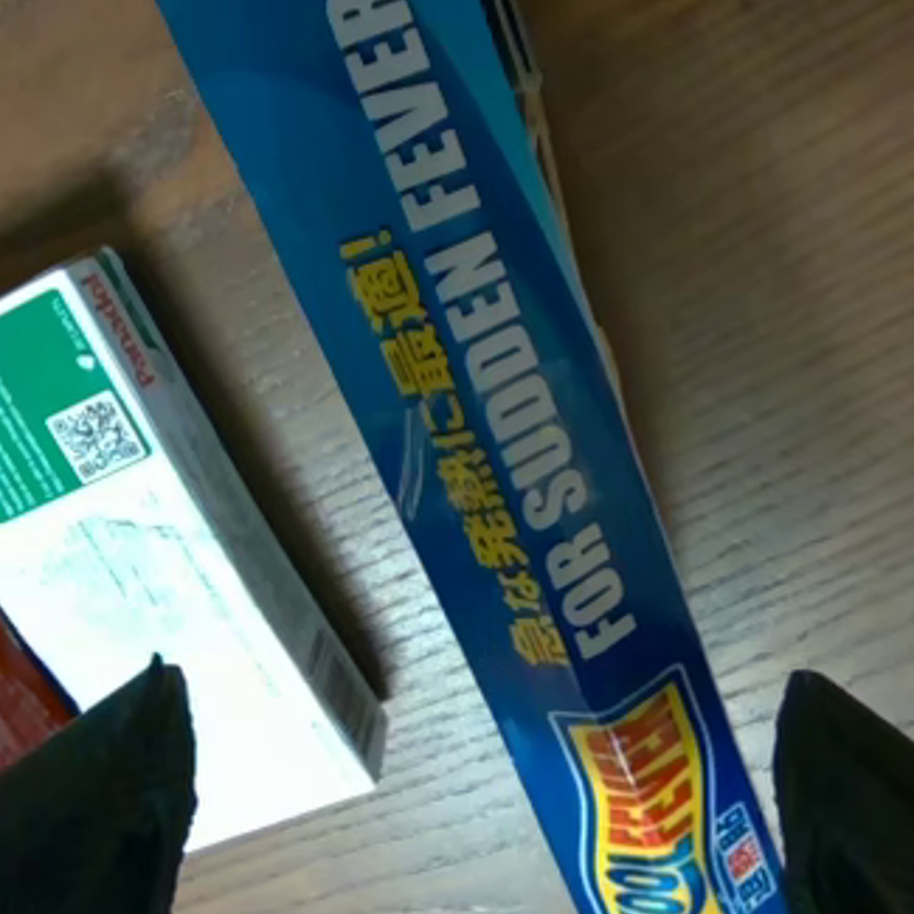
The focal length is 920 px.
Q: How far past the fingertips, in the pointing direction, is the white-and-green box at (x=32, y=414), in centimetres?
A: Looks like 7.4 cm.
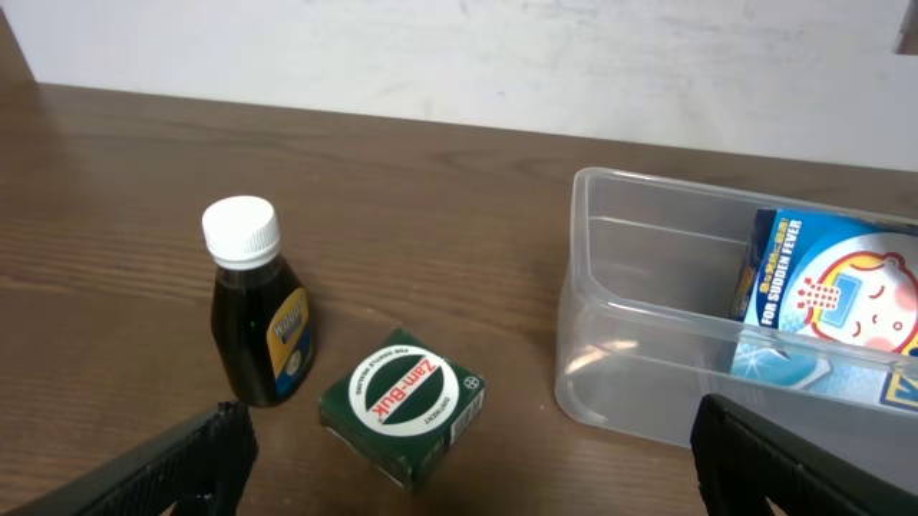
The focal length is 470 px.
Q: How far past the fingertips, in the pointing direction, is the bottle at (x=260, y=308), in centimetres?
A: Looks like 11.2 cm.
